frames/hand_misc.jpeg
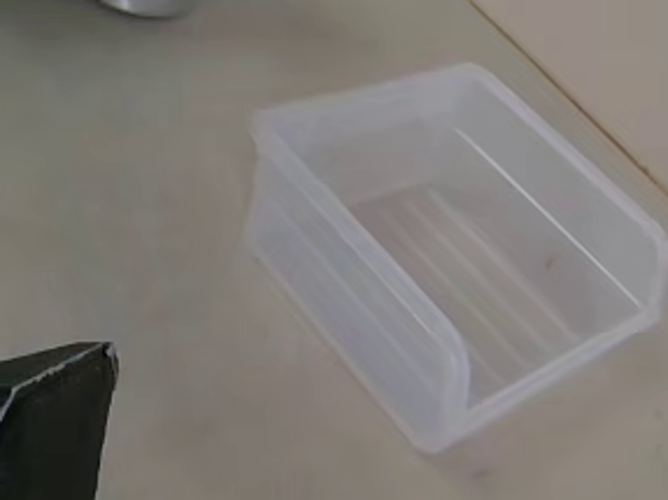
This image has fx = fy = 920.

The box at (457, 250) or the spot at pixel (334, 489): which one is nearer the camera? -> The spot at pixel (334, 489)
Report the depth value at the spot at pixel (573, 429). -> 11.2 inches
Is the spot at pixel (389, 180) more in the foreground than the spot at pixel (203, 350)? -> No
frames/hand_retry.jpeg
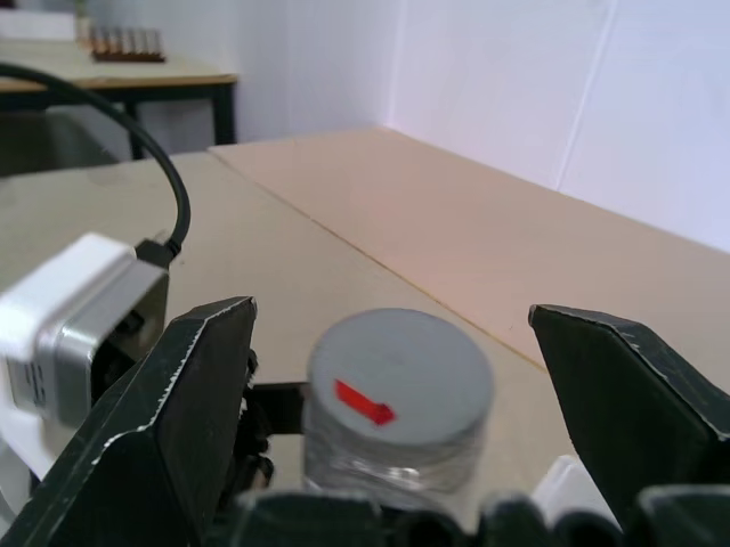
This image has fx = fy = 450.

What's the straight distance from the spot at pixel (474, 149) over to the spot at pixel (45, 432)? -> 30.7 inches
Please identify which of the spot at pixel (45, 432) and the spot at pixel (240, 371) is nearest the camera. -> The spot at pixel (240, 371)
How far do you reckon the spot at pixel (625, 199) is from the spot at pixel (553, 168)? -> 4.5 inches
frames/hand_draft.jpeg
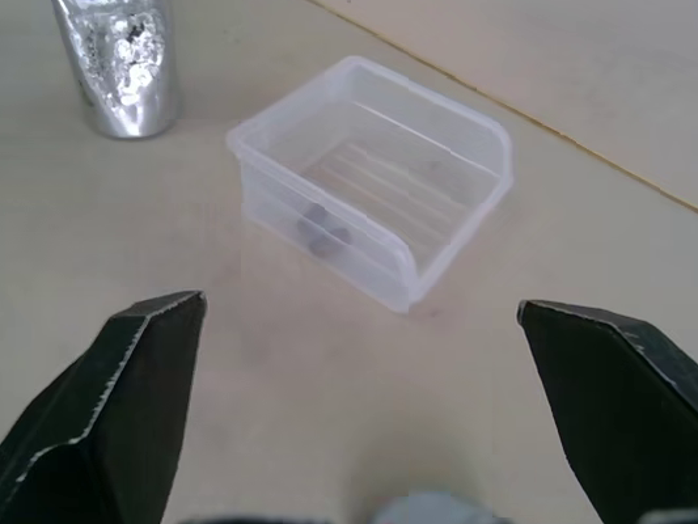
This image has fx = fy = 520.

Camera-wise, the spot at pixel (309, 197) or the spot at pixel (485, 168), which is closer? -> The spot at pixel (309, 197)
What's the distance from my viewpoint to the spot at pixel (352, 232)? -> 9.0 inches
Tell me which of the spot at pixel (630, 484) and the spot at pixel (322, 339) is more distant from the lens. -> The spot at pixel (322, 339)
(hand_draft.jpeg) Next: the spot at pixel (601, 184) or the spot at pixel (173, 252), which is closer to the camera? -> The spot at pixel (173, 252)
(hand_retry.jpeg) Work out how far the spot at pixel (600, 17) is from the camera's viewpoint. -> 23.6 inches
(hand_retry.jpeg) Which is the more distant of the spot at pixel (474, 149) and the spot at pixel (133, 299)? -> The spot at pixel (474, 149)
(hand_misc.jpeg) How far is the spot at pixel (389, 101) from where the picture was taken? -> 11.6 inches
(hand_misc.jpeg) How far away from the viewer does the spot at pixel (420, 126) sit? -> 12.5 inches
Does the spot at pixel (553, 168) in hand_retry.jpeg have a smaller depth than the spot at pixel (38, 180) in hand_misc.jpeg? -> No
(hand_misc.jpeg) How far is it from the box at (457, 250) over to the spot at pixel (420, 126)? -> 1.8 inches
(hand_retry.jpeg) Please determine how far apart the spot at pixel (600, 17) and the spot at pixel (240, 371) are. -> 28.2 inches
